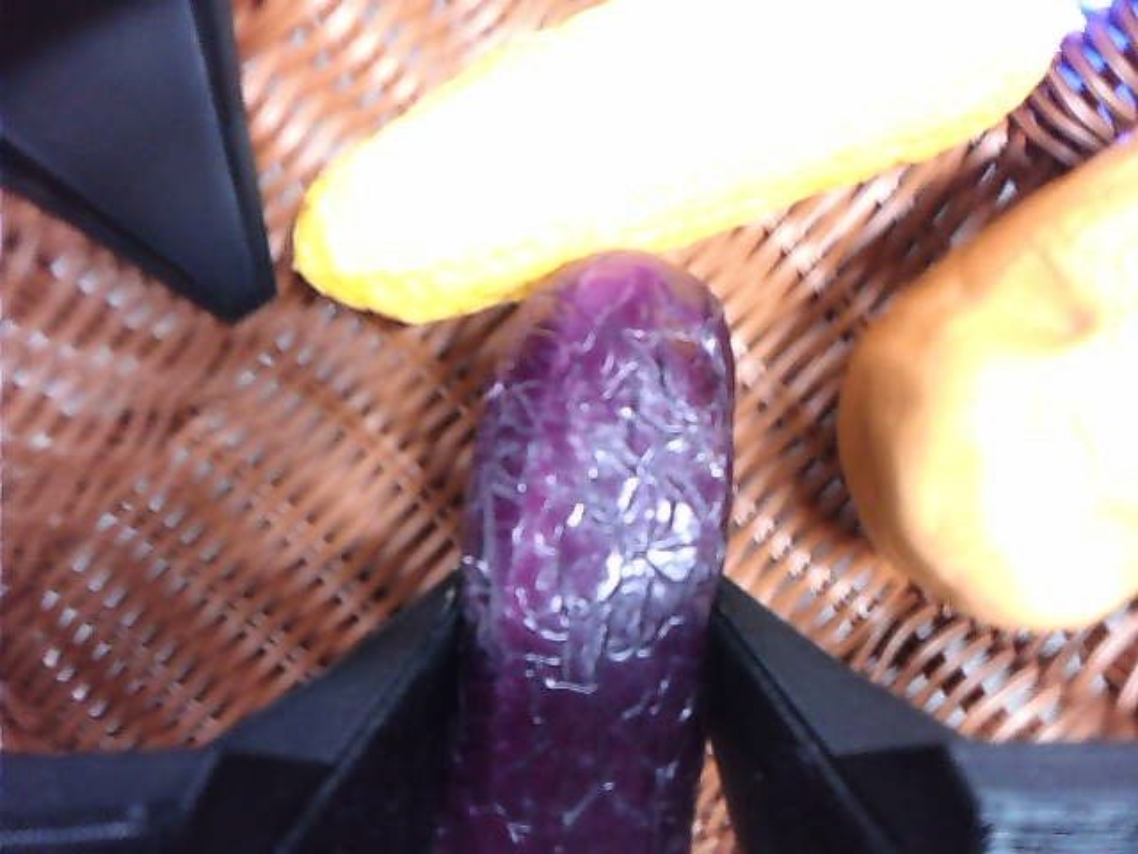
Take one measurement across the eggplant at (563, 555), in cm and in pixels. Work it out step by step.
Real span ≈ 3.2 cm
Edges: (462, 547), (721, 568)
Span in the image = √((721 - 462)² + (568 - 547)²) = 260 px
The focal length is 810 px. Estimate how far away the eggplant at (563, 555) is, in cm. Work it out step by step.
Depth = focal length × real span / span in the image = 810 × 3.2 / 260 = 10.0 cm
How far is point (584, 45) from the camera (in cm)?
11.9
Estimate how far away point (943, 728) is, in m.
0.076
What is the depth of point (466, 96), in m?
0.123
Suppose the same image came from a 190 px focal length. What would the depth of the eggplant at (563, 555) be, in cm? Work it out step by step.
Depth = focal length × real span / span in the image = 190 × 3.2 / 260 = 2.3 cm
